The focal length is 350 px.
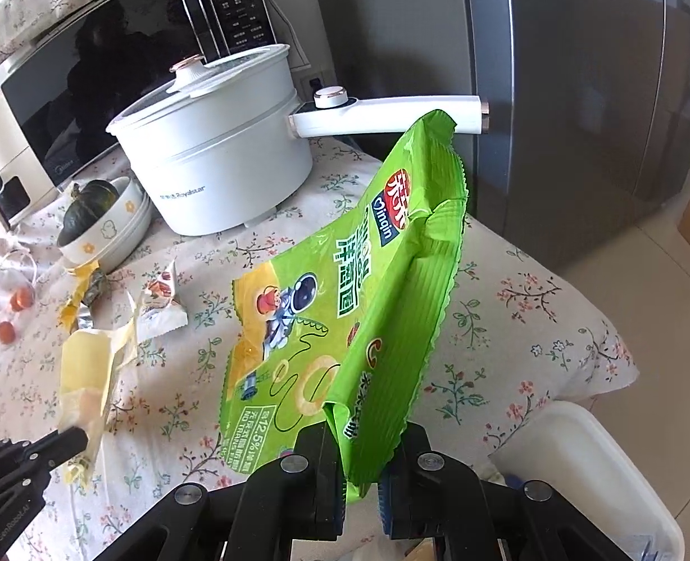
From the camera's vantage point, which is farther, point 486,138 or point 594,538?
point 486,138

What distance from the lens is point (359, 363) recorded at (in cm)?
7.8

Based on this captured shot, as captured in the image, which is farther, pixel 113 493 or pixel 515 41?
pixel 515 41

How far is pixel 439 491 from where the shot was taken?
0.222ft

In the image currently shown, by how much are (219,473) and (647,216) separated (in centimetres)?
106.3

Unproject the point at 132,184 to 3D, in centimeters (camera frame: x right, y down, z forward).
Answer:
(-30.6, -14.4, 41.9)

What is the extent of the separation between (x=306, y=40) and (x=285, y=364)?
84.7cm

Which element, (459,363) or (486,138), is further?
(486,138)

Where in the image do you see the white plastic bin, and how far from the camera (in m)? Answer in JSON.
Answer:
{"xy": [595, 469], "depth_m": 0.207}

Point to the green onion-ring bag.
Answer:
(359, 317)

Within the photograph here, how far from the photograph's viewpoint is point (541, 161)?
37.8 cm

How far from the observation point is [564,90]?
31.4 cm

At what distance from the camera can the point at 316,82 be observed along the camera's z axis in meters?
0.811

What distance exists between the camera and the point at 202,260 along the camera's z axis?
1.233 feet

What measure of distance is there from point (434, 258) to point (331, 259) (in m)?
0.097

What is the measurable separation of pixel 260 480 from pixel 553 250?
1.975ft

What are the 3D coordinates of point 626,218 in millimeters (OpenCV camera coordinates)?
(635, -158, 586)

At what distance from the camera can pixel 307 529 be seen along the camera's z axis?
0.063m

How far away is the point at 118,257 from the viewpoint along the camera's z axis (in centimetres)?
40.0
